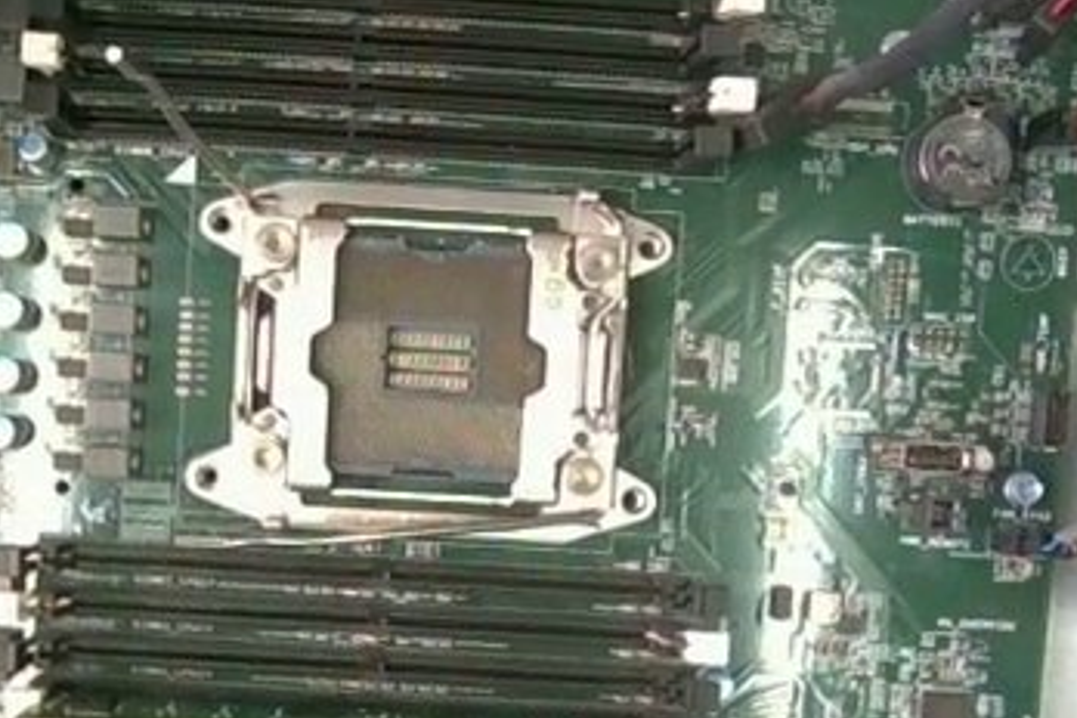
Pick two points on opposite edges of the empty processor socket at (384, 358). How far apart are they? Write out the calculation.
Actual size ≈ 8.4 cm
Edges: (238, 352), (625, 369)
Apparent size = √((625 − 238)² + (369 − 352)²) = 387 px
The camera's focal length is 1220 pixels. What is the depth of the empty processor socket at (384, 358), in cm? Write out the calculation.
Distance = focal length × actual size / apparent size = 1220 × 8.4 / 387 = 26.5 cm
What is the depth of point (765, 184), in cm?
26.9
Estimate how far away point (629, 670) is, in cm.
26.9
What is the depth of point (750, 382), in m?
0.27
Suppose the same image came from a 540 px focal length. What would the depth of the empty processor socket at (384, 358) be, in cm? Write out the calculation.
Distance = focal length × actual size / apparent size = 540 × 8.4 / 387 = 11.7 cm
